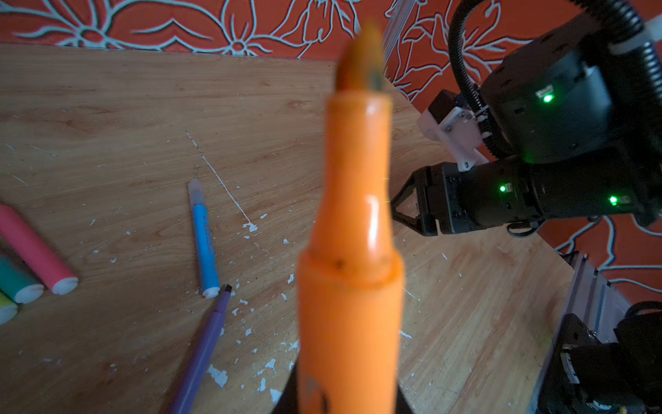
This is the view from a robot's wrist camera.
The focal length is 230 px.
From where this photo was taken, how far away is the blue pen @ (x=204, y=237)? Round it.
Roughly 25 cm from the viewpoint.

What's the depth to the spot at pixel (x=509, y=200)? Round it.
Estimated at 20 cm.

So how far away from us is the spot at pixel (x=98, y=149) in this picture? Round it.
27 cm, roughly.

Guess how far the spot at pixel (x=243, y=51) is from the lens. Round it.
Depth: 52 cm.

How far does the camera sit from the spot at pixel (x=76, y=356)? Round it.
Its depth is about 18 cm.

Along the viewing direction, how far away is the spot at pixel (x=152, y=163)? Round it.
Roughly 29 cm from the viewpoint.

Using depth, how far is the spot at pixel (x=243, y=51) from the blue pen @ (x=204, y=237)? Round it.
Looks like 45 cm.

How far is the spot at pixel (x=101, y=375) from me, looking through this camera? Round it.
Roughly 18 cm from the viewpoint.

